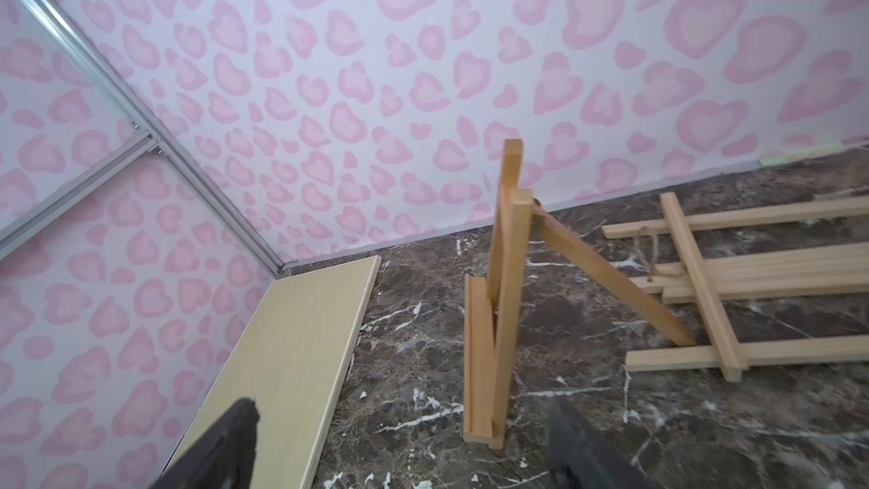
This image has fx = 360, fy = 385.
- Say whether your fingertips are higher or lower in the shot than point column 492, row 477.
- The fingertips are higher in the shot.
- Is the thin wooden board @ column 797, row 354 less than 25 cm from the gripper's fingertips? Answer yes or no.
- no
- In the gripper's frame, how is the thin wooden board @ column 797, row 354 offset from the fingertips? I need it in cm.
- The hand-frame displacement from the fingertips to the thin wooden board @ column 797, row 354 is 33.8 cm right, 14.4 cm down and 16.0 cm forward.
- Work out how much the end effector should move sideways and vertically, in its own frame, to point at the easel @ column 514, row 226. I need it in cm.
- The sideways and vertical offset from the gripper's axis to the easel @ column 514, row 226 is 8.1 cm right and 3.0 cm down.
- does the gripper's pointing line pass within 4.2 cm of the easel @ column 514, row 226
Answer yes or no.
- no
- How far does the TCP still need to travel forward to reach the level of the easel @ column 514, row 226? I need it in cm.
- Depth-wise, along the approach, the easel @ column 514, row 226 lies in front of the fingers by 15.9 cm.
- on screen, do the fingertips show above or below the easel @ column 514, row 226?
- The fingertips appear below the easel @ column 514, row 226 in the photo.
